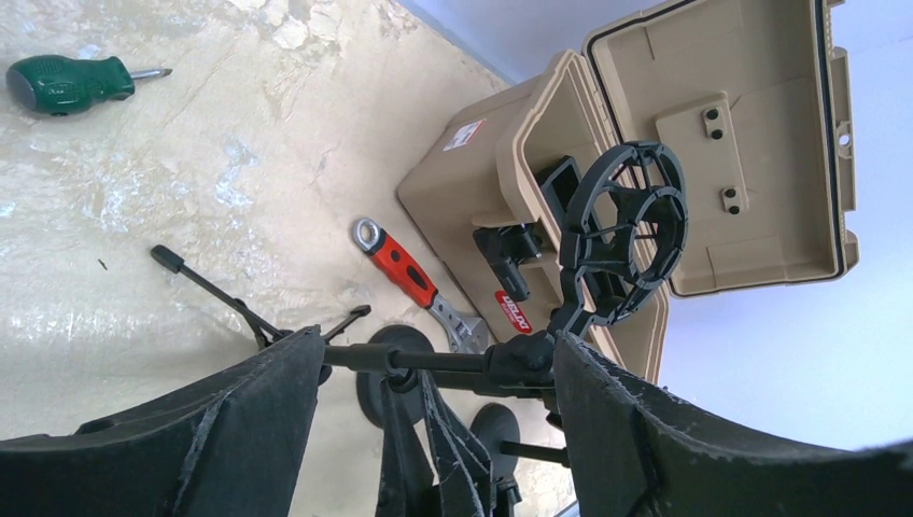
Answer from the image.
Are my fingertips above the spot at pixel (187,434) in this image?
Yes
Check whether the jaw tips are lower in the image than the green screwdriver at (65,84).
Yes
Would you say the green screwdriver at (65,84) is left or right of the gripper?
Left
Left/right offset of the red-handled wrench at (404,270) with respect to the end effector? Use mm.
Left by 56 millimetres
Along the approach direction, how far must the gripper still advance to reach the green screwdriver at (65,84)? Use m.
0.178 metres
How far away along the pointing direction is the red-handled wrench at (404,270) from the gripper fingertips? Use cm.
24.8 centimetres
